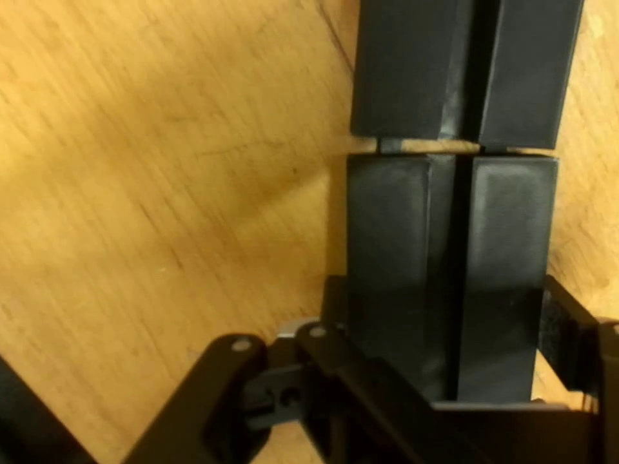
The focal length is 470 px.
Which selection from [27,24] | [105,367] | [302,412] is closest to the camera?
[302,412]

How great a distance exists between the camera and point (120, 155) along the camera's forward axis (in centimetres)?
15.1

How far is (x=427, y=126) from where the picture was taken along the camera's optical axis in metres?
0.132

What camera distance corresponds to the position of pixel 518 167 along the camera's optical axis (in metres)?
0.133

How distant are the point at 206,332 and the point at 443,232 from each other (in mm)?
88

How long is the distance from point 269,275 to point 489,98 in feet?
0.296

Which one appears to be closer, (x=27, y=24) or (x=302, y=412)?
(x=302, y=412)

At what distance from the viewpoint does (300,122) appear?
0.498ft

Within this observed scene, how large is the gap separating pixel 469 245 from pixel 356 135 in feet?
0.156

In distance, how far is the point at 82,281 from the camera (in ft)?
0.528

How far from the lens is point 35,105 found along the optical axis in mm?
147

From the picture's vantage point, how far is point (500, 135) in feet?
0.439

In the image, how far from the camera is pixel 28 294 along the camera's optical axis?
16.1 centimetres

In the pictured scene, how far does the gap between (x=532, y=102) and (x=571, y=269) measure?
0.073 meters

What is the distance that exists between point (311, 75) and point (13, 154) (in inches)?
3.63

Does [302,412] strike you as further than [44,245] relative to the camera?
No

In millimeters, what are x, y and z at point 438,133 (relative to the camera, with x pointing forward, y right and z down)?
(132, 37, -28)

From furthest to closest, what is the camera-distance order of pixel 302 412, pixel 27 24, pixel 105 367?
1. pixel 105 367
2. pixel 27 24
3. pixel 302 412

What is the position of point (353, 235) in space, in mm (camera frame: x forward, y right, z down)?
(140, 13, 1)

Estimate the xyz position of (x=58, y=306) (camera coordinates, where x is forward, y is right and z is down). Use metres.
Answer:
(0.163, -0.081, 0.024)

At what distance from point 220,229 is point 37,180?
5.5 cm

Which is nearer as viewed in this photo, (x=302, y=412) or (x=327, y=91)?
(x=302, y=412)

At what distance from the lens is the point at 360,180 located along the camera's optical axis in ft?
0.440
